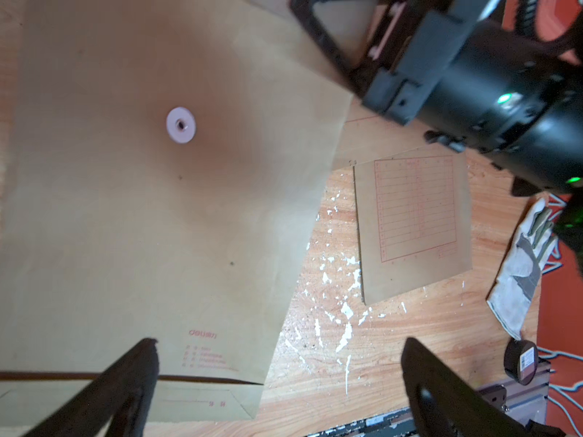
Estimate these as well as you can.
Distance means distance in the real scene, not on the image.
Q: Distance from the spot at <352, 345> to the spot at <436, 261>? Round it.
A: 7 in
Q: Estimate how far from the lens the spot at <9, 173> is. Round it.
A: 7 in
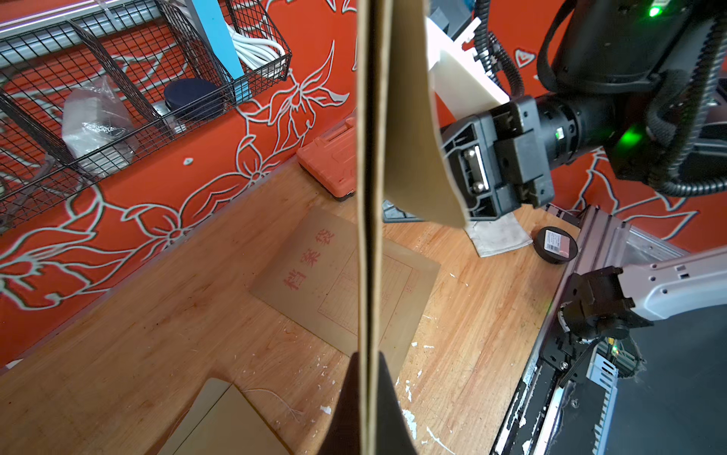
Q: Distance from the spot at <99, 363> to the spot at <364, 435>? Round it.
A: 26 in
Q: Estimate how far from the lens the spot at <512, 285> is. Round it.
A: 21 in
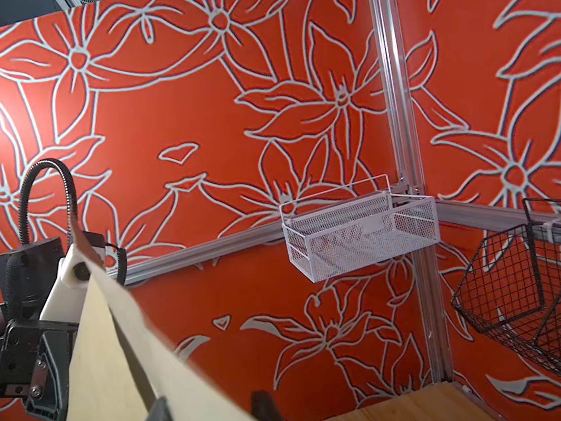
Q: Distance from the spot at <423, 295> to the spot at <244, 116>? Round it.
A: 22 in
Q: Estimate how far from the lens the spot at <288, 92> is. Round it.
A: 29 in
